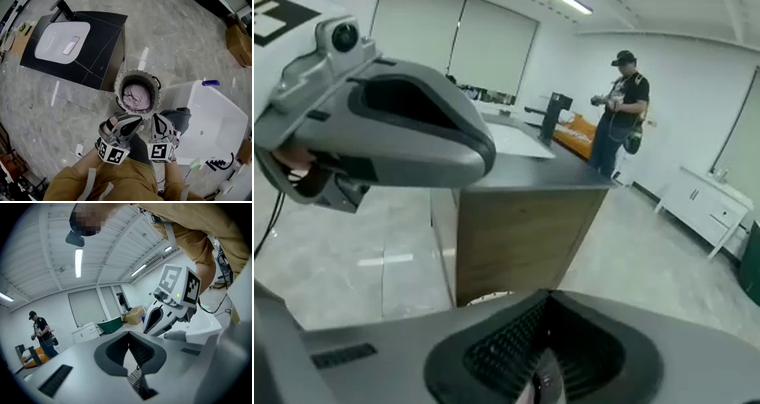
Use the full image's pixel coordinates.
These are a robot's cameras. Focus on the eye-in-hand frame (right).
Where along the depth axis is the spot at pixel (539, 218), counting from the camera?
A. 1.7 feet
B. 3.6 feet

A.

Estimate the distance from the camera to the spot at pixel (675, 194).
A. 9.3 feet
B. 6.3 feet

B.

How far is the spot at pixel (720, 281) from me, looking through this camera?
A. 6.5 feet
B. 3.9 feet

B.

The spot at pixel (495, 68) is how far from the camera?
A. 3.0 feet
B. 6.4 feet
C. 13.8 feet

C.

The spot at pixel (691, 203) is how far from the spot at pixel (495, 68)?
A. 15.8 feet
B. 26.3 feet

A.

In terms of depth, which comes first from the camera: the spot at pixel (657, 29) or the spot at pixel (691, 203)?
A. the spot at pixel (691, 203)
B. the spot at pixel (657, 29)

A.

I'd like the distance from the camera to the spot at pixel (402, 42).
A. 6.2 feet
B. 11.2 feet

B.

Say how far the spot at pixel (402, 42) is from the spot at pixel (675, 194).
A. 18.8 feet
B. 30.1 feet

A.

